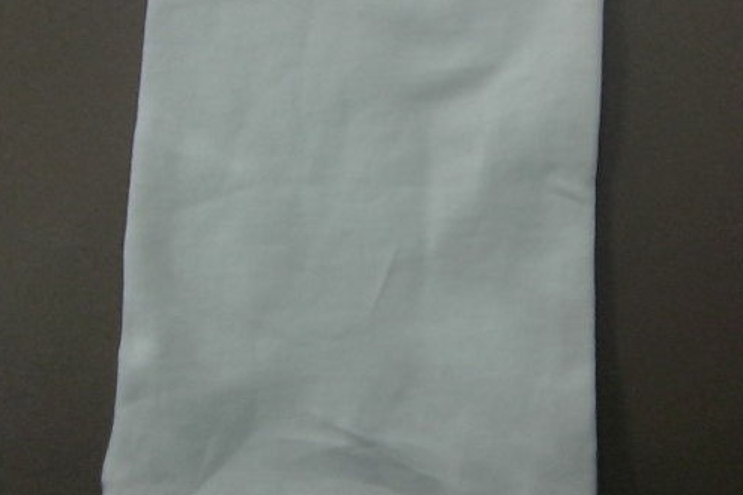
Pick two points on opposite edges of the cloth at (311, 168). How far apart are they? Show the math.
Real span ≈ 12.2 cm
Opposite edges: (132, 166), (593, 173)
Apparent span = √((593 - 132)² + (173 - 166)²) = 461 px
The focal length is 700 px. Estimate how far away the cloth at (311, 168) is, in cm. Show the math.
Depth = focal length × real span / apparent span = 700 × 12.2 / 461 = 18.5 cm
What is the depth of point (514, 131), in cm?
17.8
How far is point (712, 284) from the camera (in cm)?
17.3
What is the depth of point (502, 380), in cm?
16.8
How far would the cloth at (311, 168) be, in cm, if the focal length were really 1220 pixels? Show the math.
Depth = focal length × real span / apparent span = 1220 × 12.2 / 461 = 32.3 cm
